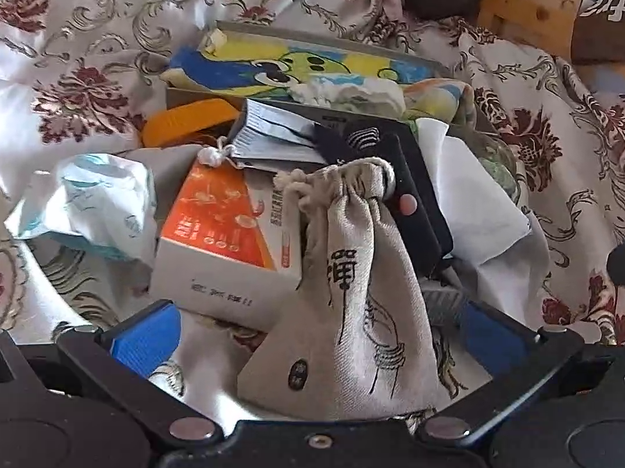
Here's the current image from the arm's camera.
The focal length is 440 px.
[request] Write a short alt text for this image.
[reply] A drawstring pouch and assorted packages lie heaped on floral cloth in front of a gripper.
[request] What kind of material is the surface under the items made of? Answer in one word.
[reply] Fabric
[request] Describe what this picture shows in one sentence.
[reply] A gripper is positioned in front of a cluttered pile of items, including a cloth drawstring pouch, an orange-and-white box and a crumpled packet, on patterned fabric.
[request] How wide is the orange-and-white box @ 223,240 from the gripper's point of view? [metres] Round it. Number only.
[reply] 0.08
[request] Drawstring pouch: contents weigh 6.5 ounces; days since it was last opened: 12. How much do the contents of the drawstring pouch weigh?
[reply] 6.5 ounces
